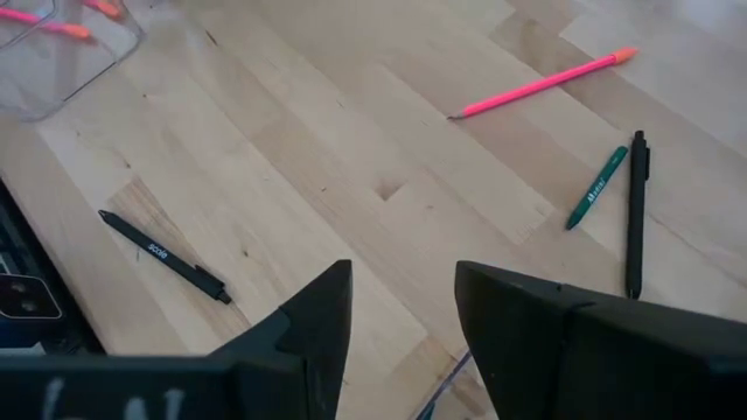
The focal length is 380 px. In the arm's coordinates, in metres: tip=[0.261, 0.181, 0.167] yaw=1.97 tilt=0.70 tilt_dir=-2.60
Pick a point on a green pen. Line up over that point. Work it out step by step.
Green pen: pixel (615, 159)
Spot straight below the gripper: (415, 314)
Gap right in the picture ≈ 0.170 m
Gap up in the picture ≈ 0.125 m
Picture right, in the arm's axes = (cos(yaw), sin(yaw)) = (cos(1.97), sin(1.97)) = (-0.389, 0.921)
Picture up, in the arm's axes = (-sin(yaw), cos(yaw)) = (-0.921, -0.389)
Move = gap right * picture right + gap up * picture up = 0.170 * (-0.389, 0.921) + 0.125 * (-0.921, -0.389) = (-0.181, 0.108) m
New position = tip + move = (0.261, 0.181) + (-0.181, 0.108) = (0.080, 0.289) m
Distance to move = sqrt((-0.181)^2 + 0.108^2) = 0.211 m
Lined up already (within 0.02 m)? 0.211 >= 0.02, so no
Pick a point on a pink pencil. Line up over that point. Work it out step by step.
Pink pencil: pixel (619, 57)
Spot straight below the gripper: (415, 314)
Gap right in the picture ≈ 0.193 m
Gap up in the picture ≈ 0.227 m
Picture right, in the arm's axes = (cos(yaw), sin(yaw)) = (cos(1.97), sin(1.97)) = (-0.389, 0.921)
Picture up, in the arm's axes = (-sin(yaw), cos(yaw)) = (-0.921, -0.389)
Move = gap right * picture right + gap up * picture up = 0.193 * (-0.389, 0.921) + 0.227 * (-0.921, -0.389) = (-0.284, 0.089) m
New position = tip + move = (0.261, 0.181) + (-0.284, 0.089) = (-0.023, 0.270) m
Distance to move = sqrt((-0.284)^2 + 0.089^2) = 0.298 m
Lined up already (within 0.02 m)? 0.298 >= 0.02, so no
